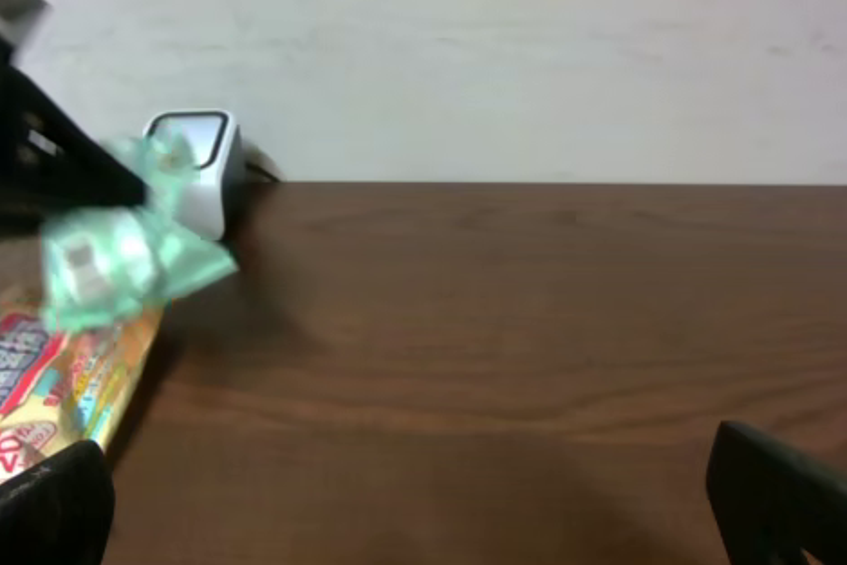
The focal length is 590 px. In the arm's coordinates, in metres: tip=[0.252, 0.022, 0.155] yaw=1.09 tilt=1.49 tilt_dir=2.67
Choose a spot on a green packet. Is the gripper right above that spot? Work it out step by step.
Green packet: at (114, 248)
Going straight down, the gripper lands: below the image
Gap right in the image ≈ -0.139 m
Gap up in the image ≈ 0.181 m
Image right, in the arm's axes = (cos(yaw), sin(yaw)) = (cos(1.09), sin(1.09)) = (0.462, 0.887)
Image up, in the arm's axes = (-sin(yaw), cos(yaw)) = (-0.887, 0.462)
Move = gap right · image right + gap up · image up = -0.139 · (0.462, 0.887) + 0.181 · (-0.887, 0.462) = (-0.225, -0.040) m
Target = tip + move = (0.252, 0.022) + (-0.225, -0.040) = (0.027, -0.018) m
Distance to move = √((-0.225)² + (-0.040)²) = 0.229 m
Lined up (within 0.02 m)? 0.229 ≥ 0.02, so no
